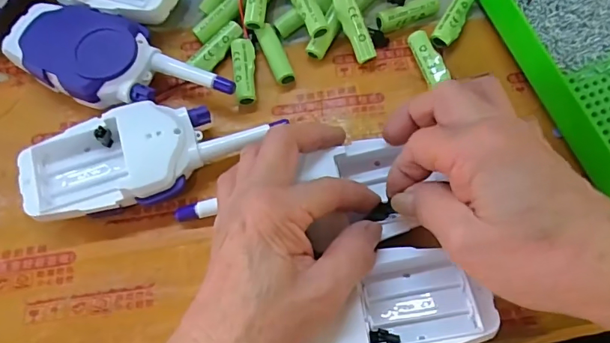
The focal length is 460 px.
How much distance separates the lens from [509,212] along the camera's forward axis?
18.9 centimetres

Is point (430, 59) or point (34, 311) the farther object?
point (430, 59)

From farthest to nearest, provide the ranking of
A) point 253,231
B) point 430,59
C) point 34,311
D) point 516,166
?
1. point 430,59
2. point 34,311
3. point 253,231
4. point 516,166

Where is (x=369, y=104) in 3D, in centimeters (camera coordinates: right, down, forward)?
(4.6, -4.8, 32.9)

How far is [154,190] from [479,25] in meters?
0.264

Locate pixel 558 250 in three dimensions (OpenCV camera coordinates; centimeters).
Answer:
(9.8, 3.1, 17.9)

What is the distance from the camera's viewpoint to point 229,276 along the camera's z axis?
218mm

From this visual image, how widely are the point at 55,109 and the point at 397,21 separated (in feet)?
0.853

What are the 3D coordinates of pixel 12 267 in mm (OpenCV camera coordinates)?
(-187, 61, 295)

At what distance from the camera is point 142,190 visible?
28.4cm

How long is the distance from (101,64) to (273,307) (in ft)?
0.667

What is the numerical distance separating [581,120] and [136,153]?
0.276m

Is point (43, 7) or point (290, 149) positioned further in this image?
point (43, 7)

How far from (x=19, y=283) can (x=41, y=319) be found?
2.8 cm

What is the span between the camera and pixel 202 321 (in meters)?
0.218

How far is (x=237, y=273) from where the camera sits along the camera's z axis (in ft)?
0.709

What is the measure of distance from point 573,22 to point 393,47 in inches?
4.95

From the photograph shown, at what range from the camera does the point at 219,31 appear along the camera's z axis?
1.127 feet

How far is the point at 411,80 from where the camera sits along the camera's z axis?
33.6 cm

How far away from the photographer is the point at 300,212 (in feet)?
0.741

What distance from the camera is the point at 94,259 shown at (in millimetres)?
296

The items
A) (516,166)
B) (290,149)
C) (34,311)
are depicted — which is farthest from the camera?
(34,311)
